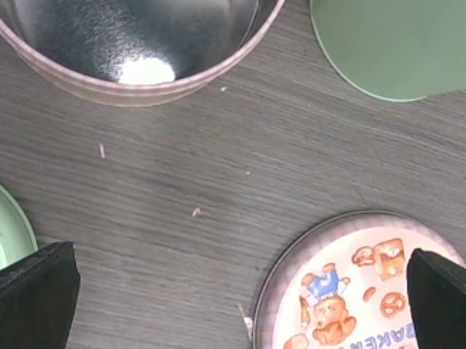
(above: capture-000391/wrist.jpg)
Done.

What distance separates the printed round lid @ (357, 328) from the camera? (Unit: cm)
30.1
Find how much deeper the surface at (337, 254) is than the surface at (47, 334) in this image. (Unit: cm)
16.9
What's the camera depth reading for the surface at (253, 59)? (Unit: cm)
29.8
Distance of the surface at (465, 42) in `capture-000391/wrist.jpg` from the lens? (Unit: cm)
20.4
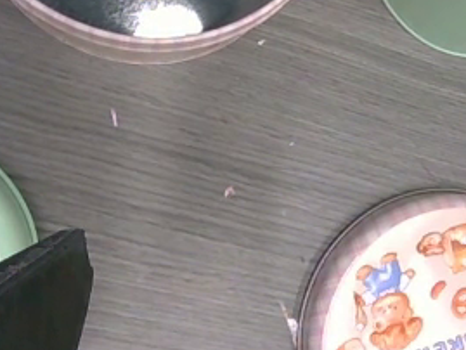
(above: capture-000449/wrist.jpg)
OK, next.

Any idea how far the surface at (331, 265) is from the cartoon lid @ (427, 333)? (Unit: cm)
5.4
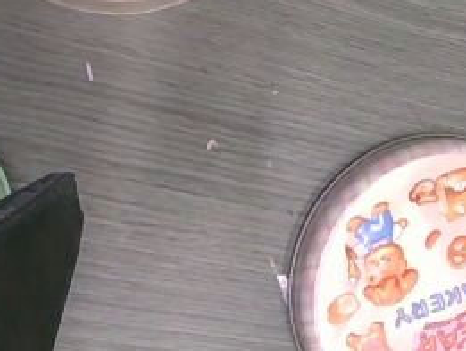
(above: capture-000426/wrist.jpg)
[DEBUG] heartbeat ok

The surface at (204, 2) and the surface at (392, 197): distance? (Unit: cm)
11.2
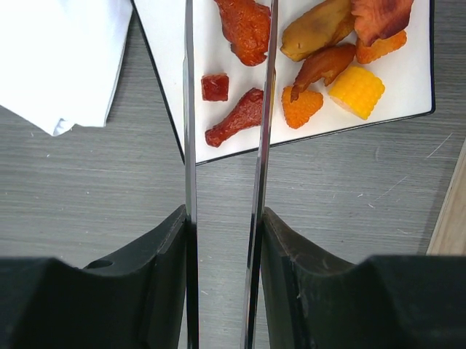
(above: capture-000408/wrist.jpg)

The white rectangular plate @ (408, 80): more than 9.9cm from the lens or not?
yes
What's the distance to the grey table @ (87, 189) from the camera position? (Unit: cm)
30.7
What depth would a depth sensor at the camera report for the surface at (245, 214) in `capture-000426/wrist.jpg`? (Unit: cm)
29.8
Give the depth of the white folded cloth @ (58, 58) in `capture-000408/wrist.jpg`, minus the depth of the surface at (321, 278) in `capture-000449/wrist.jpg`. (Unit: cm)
-5.6
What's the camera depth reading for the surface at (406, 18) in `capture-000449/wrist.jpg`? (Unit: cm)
29.3
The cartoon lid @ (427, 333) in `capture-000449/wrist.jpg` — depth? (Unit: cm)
29.9
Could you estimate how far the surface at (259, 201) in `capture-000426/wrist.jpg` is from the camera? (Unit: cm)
29.8
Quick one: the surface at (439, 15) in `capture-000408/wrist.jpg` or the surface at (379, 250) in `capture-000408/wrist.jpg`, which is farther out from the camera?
surface at (379, 250) in `capture-000408/wrist.jpg`
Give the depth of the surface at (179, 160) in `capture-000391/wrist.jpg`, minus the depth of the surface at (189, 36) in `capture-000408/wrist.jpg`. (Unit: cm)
6.5
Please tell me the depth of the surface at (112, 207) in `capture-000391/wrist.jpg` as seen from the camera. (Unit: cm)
28.4
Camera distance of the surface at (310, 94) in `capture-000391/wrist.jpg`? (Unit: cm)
30.5
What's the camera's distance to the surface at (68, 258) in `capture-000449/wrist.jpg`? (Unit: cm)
13.8
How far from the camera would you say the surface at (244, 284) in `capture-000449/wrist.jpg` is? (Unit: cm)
29.8
